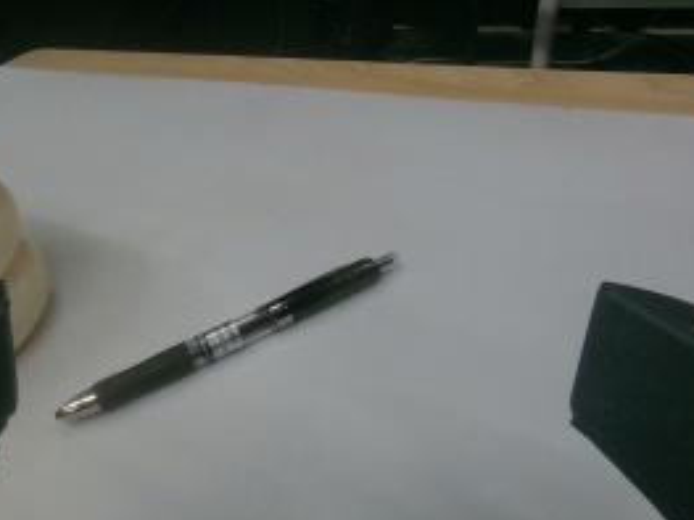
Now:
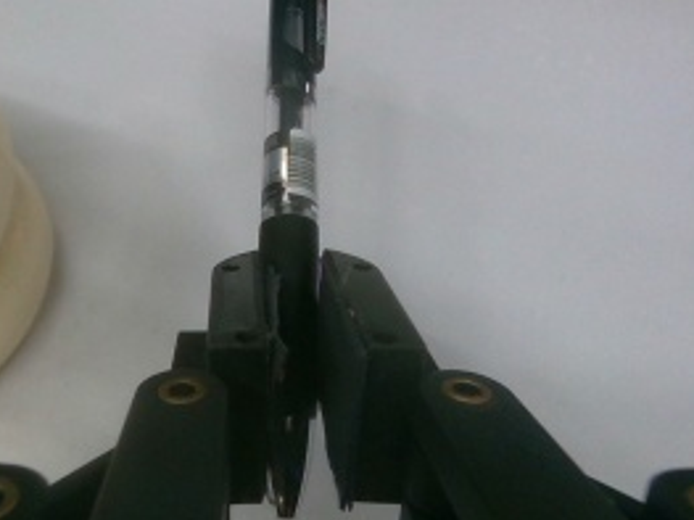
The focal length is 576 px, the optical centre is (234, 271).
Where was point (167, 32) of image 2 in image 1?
[177, 183]
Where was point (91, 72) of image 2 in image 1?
[118, 208]
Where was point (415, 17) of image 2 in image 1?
[359, 166]
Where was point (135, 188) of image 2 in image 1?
[122, 277]
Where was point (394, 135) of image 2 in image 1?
[318, 242]
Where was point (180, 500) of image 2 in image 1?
on the gripper
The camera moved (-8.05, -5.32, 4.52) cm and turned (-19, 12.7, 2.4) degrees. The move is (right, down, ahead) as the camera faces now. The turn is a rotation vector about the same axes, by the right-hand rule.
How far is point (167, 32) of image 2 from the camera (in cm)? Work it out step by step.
Same point in image 1: (177, 183)
Lens distortion: small
Corrected for the turn = (177, 183) rotated by (19, -12.7, -2.4) degrees = (18, -37)
Parallax in x = 18 - 167 = -149 px
Pixels from centre = 18 - 234 = -216 px
Depth = (focal length × move right - pixels from centre × move ahead) / parallax = (576 × (-8.05) - (-216) × 4.52) / (-149) = (-4636.8 - (-976.32)) / (-149) = -3660.48 / (-149) = 24.6 cm
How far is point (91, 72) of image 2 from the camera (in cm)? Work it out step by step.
Same point in image 1: (118, 208)
Lens distortion: small
Corrected for the turn = (118, 208) rotated by (19, -12.7, -2.4) degrees = (-52, -6)
Parallax in x = -52 - 91 = -143 px
Pixels from centre = -52 - 234 = -286 px
Depth = (focal length × move right - pixels from centre × move ahead) / parallax = (576 × (-8.05) - (-286) × 4.52) / (-143) = (-4636.8 - (-1292.72)) / (-143) = -3344.08 / (-143) = 23.4 cm
